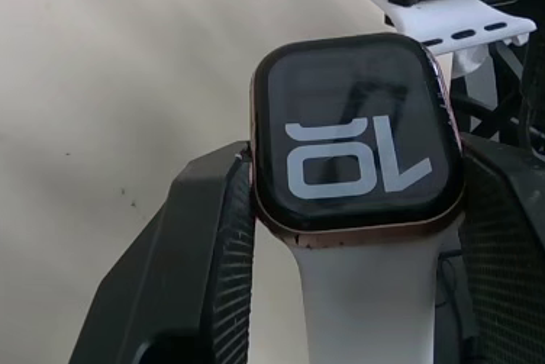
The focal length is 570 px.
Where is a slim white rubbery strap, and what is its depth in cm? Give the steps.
Position in the image: (370, 296)
Opposite edges: (309, 355), (432, 343)
Size in the image = √((432 - 309)² + (355 - 343)²) = 124 px
Actual size ≈ 2.1 cm
Depth = focal length × actual size / size in the image = 570 × 2.1 / 124 = 9.7 cm
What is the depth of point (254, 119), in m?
0.098
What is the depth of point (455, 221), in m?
0.089
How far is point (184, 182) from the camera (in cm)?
8.2
